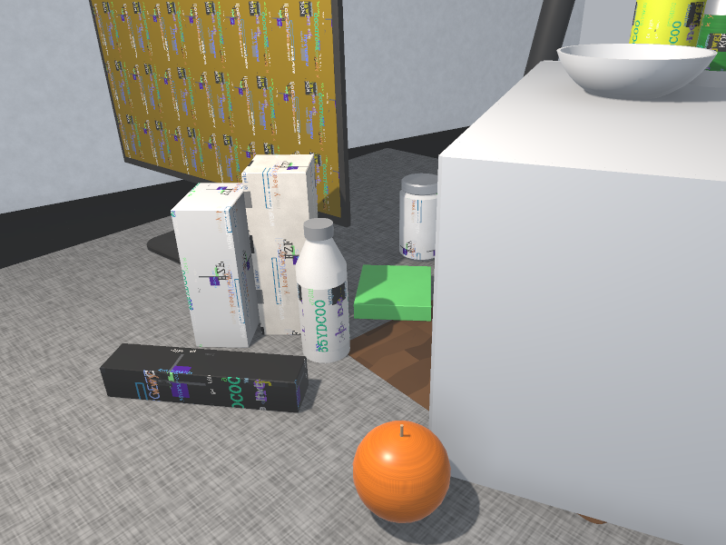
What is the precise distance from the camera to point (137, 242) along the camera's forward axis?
0.924m

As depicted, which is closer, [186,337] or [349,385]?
[349,385]

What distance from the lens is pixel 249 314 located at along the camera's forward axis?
2.133 feet

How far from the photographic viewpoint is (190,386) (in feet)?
1.815

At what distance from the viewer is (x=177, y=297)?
75.9 centimetres

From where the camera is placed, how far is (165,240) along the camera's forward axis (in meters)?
0.906

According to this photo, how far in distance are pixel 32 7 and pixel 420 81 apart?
2752 millimetres

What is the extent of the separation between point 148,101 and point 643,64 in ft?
2.326

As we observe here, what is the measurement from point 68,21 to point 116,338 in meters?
3.250

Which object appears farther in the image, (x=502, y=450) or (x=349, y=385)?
(x=349, y=385)

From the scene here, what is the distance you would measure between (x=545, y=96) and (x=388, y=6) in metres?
4.129

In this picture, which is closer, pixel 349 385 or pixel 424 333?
pixel 349 385

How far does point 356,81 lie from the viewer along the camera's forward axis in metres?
4.324

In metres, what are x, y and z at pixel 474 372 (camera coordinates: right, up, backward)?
(0.082, -0.074, -0.419)

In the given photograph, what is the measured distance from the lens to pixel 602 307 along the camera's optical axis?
1.177ft

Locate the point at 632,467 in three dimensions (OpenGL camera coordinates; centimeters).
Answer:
(19.1, -13.7, -40.1)

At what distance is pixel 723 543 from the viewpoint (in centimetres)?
39.8
